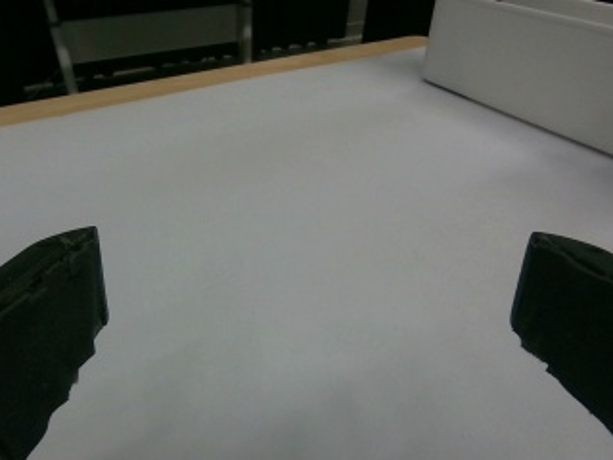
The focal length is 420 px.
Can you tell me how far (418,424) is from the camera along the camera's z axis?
17.7cm

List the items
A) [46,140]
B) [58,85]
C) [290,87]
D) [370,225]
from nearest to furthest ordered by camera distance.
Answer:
[370,225] → [46,140] → [290,87] → [58,85]

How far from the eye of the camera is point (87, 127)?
0.350 m

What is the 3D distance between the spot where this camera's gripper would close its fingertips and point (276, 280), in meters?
0.120

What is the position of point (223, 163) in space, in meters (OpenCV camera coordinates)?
(-0.065, -0.052, 0.321)

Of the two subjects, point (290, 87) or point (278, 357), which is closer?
point (278, 357)

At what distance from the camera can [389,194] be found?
30.8 cm

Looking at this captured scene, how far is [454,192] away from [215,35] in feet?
5.641

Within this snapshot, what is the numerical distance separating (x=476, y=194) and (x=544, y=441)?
0.182 m

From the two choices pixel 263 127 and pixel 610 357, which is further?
pixel 263 127

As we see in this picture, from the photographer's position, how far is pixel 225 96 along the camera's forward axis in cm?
42.1

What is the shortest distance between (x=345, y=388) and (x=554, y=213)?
0.707 ft

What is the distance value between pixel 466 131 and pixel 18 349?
1.340 feet

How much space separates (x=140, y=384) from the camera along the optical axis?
175mm

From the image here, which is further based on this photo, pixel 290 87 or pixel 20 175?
pixel 290 87

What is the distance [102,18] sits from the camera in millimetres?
1436

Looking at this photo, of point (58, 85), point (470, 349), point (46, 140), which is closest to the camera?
point (470, 349)

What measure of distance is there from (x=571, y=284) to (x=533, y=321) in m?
0.013

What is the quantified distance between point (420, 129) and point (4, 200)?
34.4 centimetres

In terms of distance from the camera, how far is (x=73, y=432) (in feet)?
0.513

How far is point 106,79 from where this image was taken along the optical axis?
1.912 metres

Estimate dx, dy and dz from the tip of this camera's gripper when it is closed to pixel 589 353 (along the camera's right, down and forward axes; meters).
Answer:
(0.049, 0.014, -0.038)

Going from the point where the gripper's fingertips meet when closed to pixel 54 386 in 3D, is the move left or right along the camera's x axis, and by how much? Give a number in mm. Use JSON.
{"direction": "left", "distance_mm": 43}

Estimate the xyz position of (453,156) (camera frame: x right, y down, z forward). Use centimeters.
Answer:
(12.3, -6.2, 36.2)

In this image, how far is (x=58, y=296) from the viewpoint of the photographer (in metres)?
0.068

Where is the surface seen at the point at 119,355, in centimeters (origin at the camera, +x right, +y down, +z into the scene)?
(-8.6, 5.8, 18.5)

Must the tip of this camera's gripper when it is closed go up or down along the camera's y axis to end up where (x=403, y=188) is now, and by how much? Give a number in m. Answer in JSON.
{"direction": "up", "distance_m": 0.038}
